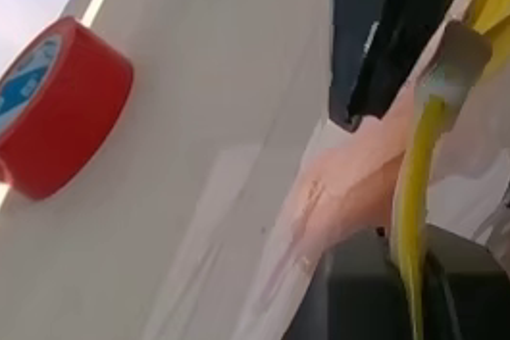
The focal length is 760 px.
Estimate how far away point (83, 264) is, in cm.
36.9
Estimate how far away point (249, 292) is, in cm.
26.2
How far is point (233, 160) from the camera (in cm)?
32.1
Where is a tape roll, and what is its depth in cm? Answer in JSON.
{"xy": [54, 106], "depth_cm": 42.2}
